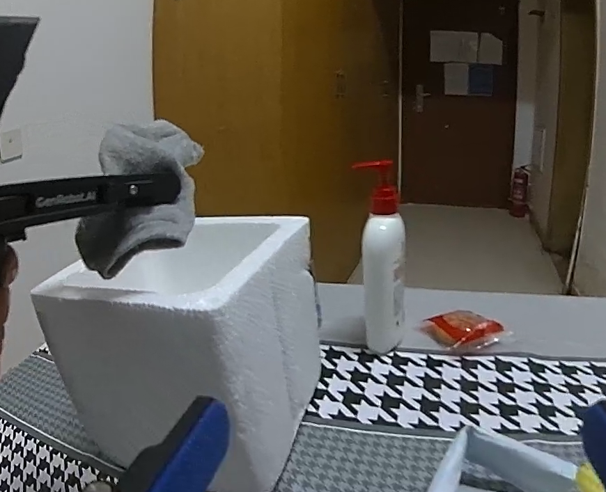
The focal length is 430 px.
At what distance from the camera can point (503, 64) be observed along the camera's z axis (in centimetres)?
323.8

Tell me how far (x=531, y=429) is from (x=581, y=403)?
0.07m

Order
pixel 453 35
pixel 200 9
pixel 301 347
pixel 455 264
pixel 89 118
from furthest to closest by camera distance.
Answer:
pixel 453 35
pixel 455 264
pixel 200 9
pixel 89 118
pixel 301 347

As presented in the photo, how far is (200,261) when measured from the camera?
401 mm

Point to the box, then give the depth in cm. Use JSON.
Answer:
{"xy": [182, 334], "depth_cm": 22.9}

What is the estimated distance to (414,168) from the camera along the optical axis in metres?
3.85

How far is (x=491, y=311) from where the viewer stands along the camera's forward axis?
499 mm

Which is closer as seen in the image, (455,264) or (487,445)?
(487,445)

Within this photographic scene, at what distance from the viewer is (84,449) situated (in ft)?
1.09

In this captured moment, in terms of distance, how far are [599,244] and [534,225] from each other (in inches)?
63.90

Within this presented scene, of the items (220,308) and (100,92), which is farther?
(100,92)

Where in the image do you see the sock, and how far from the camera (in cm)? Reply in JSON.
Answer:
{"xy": [148, 225], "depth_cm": 23.7}

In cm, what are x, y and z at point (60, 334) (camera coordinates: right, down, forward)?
(-17.9, 5.7, 26.7)

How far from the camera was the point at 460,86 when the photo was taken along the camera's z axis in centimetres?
345.7

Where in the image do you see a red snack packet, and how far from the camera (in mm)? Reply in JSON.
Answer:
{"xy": [464, 328], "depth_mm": 429}

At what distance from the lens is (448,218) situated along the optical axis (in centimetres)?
349.9

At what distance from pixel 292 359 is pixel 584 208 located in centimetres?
202.0

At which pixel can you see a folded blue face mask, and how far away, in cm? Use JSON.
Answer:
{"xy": [502, 473], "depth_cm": 24.1}

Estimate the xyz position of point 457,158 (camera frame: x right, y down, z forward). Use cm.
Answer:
(138.2, -82.5, 367.6)

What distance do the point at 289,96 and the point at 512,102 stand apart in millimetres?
2708

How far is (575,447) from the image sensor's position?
0.27 m
